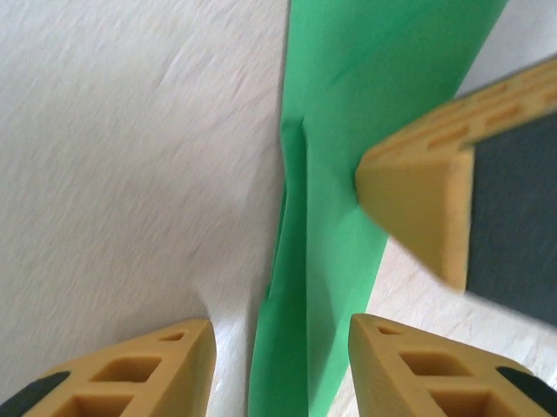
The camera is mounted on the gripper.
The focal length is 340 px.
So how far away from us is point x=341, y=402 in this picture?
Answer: 12.8 cm.
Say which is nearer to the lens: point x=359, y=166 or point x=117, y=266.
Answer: Point x=117, y=266.
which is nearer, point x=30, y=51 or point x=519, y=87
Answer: Point x=30, y=51.
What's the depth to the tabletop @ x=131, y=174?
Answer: 7.6 cm.
